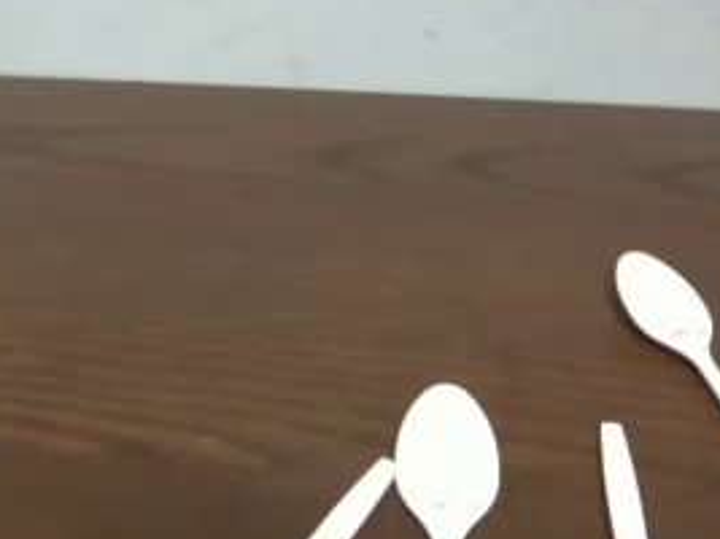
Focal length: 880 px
<question>Say which is more distant from the camera: the surface at (141, 534) or the surface at (179, 324).</question>
<answer>the surface at (179, 324)</answer>
<question>At what distance from the camera does the surface at (68, 216) appear in m?</question>
<answer>0.465 m</answer>
<question>what's the real distance the surface at (68, 216) to the surface at (28, 200)
Answer in m.</question>
<answer>0.031 m</answer>
<question>At what distance from the camera does the surface at (28, 200) appear in m?</question>
<answer>0.477 m</answer>
<question>Which is the far one, the surface at (179, 349) or the surface at (397, 454)?</question>
<answer>the surface at (179, 349)</answer>
<question>need distance the surface at (141, 534) to the surface at (179, 349)
Answer in m.</question>
<answer>0.101 m</answer>
<question>Say how far the surface at (678, 254) is from the surface at (397, 454). Answer in m.</question>
<answer>0.214 m</answer>
